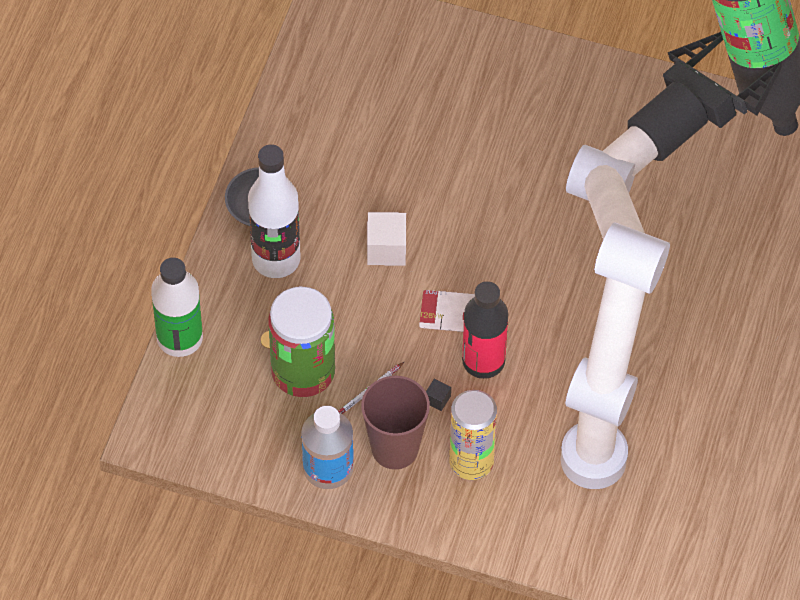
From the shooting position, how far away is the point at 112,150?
5121mm

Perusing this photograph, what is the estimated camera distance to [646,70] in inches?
167.16

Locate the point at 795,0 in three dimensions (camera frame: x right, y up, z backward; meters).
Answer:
(0.629, 0.476, -5.273)

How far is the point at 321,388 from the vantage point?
3989mm

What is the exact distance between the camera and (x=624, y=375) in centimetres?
377.2

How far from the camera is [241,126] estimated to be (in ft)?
13.775

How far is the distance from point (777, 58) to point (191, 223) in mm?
1373

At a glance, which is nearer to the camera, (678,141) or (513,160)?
(678,141)

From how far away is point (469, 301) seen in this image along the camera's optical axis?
3.932 meters

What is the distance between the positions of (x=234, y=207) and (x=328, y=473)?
1.337 ft

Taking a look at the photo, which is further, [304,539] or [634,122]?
[304,539]

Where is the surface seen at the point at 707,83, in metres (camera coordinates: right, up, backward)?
(0.363, 0.256, -3.917)

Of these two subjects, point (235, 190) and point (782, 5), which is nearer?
point (782, 5)

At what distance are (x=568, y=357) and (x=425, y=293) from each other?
0.640 feet

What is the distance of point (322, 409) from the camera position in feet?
12.633

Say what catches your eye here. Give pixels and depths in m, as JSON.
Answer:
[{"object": "bottle", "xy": [274, 217], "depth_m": 3.965}]

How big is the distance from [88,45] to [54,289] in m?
0.448

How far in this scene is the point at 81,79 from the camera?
5188 mm
